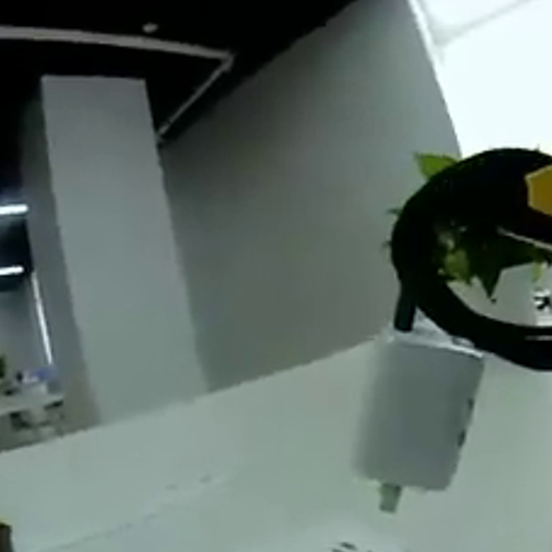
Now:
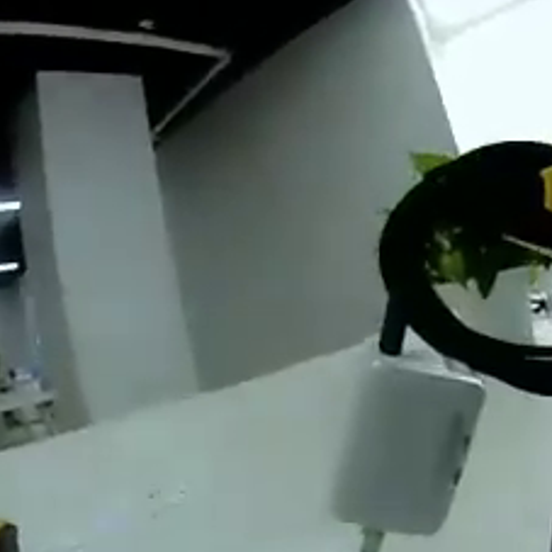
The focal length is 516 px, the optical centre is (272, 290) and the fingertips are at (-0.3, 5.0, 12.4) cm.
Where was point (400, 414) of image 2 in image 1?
[411, 383]
